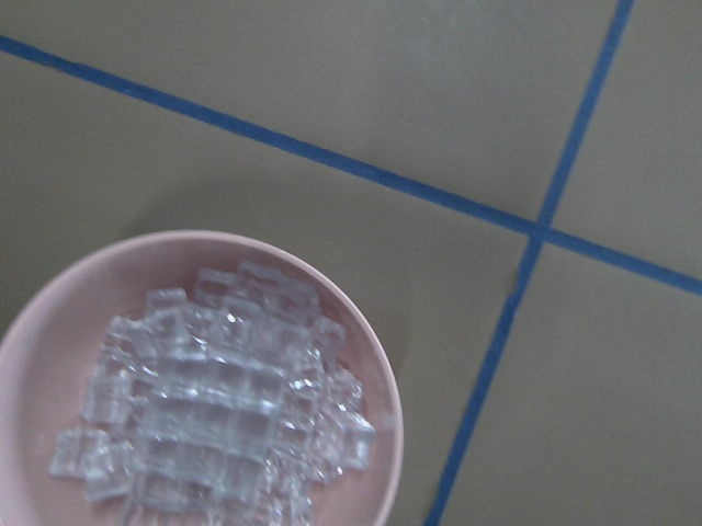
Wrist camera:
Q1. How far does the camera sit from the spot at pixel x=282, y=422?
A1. It's 283 millimeters away.

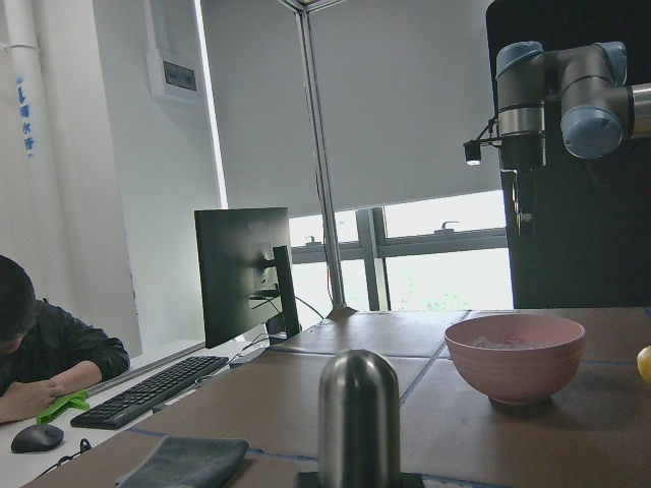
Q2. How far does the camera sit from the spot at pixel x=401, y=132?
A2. It's 2551 millimeters away.

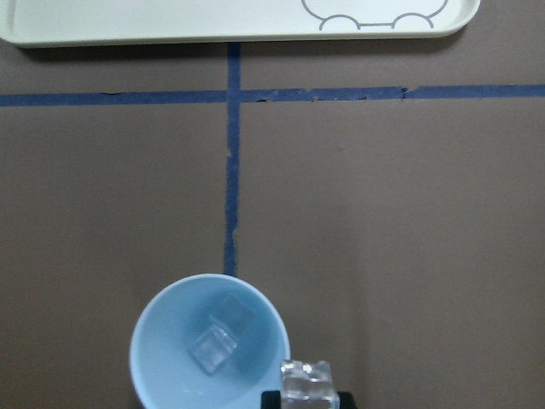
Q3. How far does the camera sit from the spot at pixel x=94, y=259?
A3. It's 283 millimeters away.

